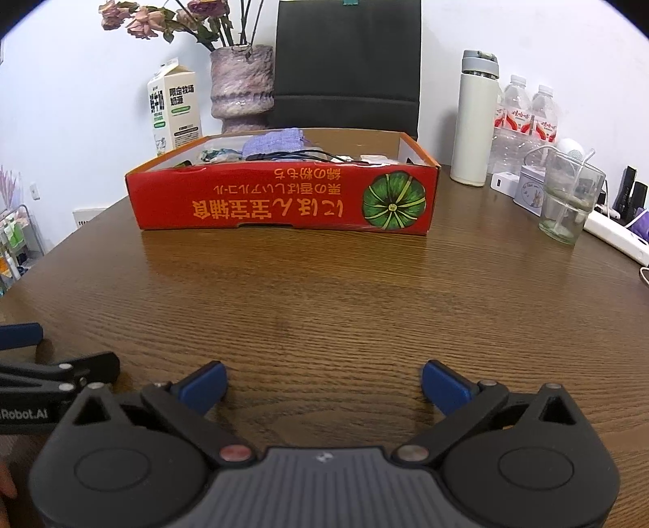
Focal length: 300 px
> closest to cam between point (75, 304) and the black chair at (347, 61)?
point (75, 304)
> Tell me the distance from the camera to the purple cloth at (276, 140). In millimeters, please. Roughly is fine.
362mm
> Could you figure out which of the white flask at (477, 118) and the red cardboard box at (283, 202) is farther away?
the white flask
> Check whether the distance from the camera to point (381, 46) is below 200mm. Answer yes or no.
no
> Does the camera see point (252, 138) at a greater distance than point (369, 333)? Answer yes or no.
yes
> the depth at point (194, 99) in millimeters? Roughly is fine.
429mm
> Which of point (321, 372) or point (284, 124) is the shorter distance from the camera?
point (321, 372)
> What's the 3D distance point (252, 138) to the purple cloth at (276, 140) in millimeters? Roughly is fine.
43mm
